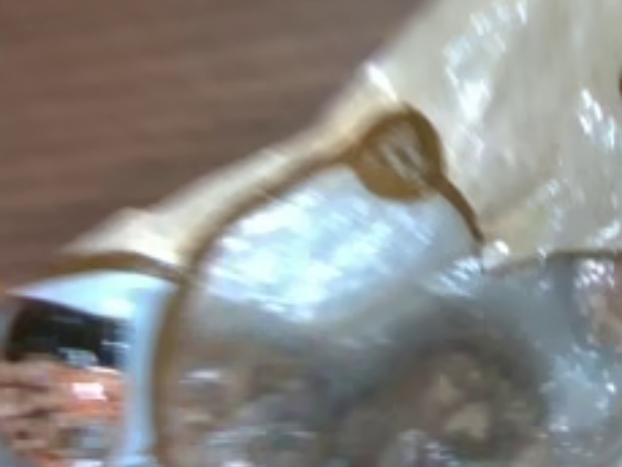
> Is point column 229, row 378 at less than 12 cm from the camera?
No.
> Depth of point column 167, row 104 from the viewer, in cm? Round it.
24 cm, roughly.
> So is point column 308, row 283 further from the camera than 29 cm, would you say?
No.
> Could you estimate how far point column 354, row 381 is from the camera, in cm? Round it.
I'd say 21 cm.
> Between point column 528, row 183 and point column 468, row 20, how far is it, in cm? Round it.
4 cm or so.
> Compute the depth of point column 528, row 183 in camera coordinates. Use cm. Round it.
Around 20 cm.
